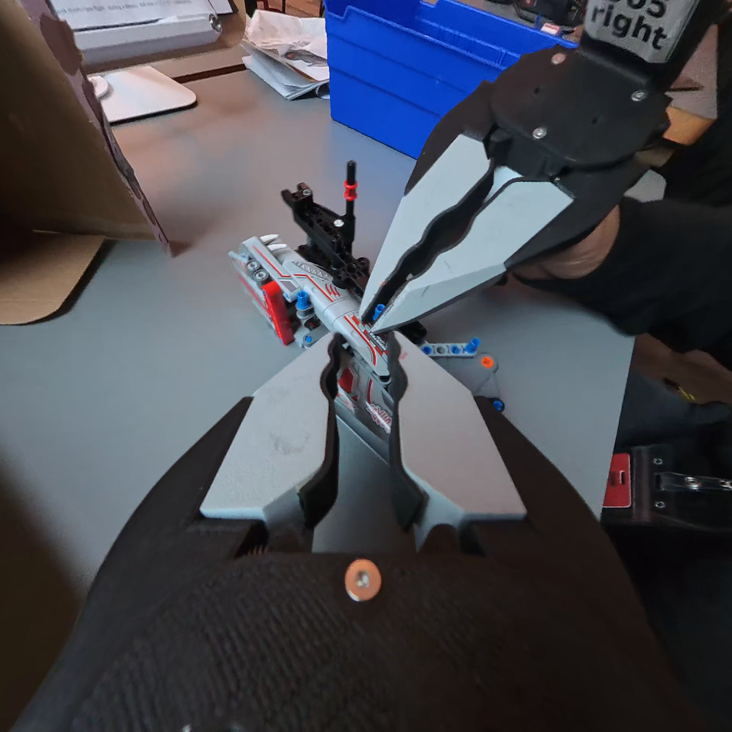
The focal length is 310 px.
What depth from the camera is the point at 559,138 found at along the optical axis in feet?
0.442

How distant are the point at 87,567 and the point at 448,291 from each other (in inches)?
7.76

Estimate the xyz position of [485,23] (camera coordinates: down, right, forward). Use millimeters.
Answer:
(-442, 155, 396)

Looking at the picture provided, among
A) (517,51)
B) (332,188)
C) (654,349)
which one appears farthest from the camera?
(654,349)

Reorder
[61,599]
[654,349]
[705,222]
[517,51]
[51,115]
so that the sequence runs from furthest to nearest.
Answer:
1. [654,349]
2. [517,51]
3. [705,222]
4. [51,115]
5. [61,599]

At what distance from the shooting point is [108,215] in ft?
0.697

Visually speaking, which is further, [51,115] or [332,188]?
[332,188]

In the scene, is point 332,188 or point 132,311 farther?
point 332,188

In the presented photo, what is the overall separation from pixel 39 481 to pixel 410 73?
1.425ft

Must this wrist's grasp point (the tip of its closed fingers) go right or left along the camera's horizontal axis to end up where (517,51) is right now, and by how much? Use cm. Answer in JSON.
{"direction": "right", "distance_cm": 19.6}

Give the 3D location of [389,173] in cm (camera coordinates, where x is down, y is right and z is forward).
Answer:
(-21.7, 2.6, 34.6)

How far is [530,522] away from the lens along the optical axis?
0.062 meters

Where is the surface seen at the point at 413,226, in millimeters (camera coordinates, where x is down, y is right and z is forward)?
(-66, 22, 145)

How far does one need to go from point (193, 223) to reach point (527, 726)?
31.6 centimetres

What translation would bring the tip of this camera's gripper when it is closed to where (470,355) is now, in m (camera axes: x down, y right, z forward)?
(0.010, 0.053, 0.002)

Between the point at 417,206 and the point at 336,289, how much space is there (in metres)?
0.056

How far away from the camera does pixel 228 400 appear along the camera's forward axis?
18.0 centimetres

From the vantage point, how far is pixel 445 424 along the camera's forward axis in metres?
0.085

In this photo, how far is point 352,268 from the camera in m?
0.166

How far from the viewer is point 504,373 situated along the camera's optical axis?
0.221 m

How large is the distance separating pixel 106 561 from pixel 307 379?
0.202 feet

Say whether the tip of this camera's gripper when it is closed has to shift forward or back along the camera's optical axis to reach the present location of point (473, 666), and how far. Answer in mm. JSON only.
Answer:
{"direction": "back", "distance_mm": 111}

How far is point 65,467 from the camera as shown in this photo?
0.149 m

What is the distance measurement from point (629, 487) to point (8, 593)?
0.391 m

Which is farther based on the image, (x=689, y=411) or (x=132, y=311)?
(x=689, y=411)

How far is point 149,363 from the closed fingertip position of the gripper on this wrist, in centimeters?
13.4

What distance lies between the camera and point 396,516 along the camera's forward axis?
15.8 centimetres
